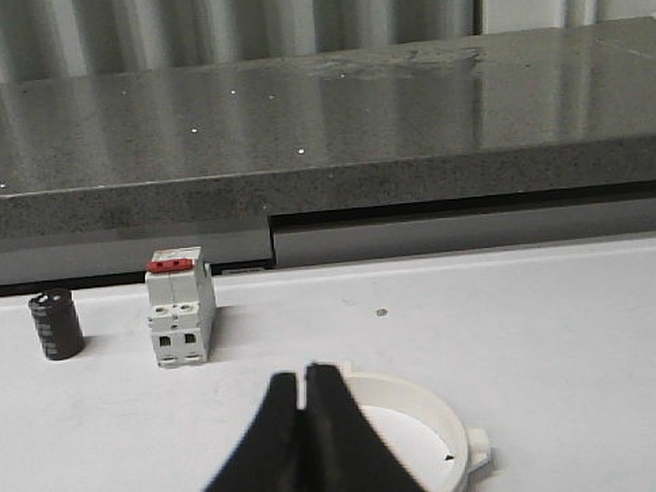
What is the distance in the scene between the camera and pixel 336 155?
0.571 m

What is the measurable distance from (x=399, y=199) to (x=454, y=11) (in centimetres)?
62.3

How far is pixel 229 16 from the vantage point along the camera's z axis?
105.0 centimetres

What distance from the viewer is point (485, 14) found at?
42.16 inches

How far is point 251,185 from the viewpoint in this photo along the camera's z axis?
0.547 meters

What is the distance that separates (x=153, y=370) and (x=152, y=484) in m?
0.112

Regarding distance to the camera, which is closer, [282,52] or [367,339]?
[367,339]

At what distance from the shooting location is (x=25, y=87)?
102.0 cm

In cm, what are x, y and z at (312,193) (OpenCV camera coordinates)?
(-1.3, -4.4, 55.3)

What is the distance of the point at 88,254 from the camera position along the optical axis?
57.5 cm

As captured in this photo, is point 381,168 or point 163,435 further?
point 381,168

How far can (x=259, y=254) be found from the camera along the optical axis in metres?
0.595

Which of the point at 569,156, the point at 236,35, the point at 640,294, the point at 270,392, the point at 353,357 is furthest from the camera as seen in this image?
the point at 236,35

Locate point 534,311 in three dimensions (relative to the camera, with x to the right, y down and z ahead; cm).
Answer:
(15.3, 4.8, 50.4)

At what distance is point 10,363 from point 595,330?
1.394 feet

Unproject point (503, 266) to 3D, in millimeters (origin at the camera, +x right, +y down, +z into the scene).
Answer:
(148, 17, 571)

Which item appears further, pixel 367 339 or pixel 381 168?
pixel 381 168

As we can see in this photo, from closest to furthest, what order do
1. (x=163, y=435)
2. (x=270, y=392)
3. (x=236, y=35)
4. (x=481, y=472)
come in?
1. (x=270, y=392)
2. (x=481, y=472)
3. (x=163, y=435)
4. (x=236, y=35)

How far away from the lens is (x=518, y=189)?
0.561 metres

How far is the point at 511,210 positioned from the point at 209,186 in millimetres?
262

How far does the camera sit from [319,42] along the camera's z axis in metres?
1.068

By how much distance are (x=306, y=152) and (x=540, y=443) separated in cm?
31.3

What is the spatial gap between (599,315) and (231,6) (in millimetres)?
781
